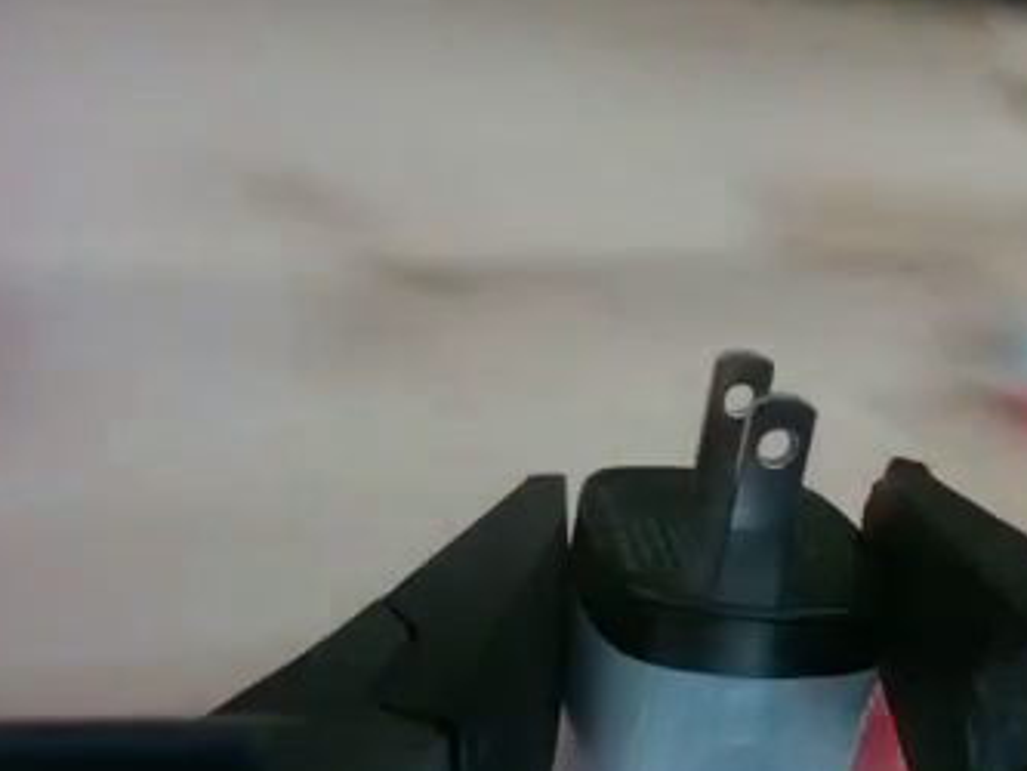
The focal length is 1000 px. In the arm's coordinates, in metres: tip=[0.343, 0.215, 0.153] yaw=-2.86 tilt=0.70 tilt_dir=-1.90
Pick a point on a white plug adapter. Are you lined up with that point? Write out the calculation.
White plug adapter: at (701, 723)
Where the gripper would land, going straight down: (724, 516)
Offset right in the picture ≈ -0.013 m
Offset up in the picture ≈ -0.018 m
Picture right, in the arm's axes = (cos(yaw), sin(yaw)) = (cos(-2.86), sin(-2.86)) = (-0.961, -0.278)
Picture up, in the arm's axes = (-sin(yaw), cos(yaw)) = (0.278, -0.961)
Move = offset right × picture right + offset up × picture up = -0.013 × (-0.961, -0.278) + (-0.018) × (0.278, -0.961) = (0.007, 0.021) m
Goal = tip + move = (0.343, 0.215) + (0.007, 0.021) = (0.350, 0.236) m
Length of the move = √(0.007² + 0.021²) = 0.022 m
Lined up (within 0.02 m)? 0.022 ≥ 0.02, so no
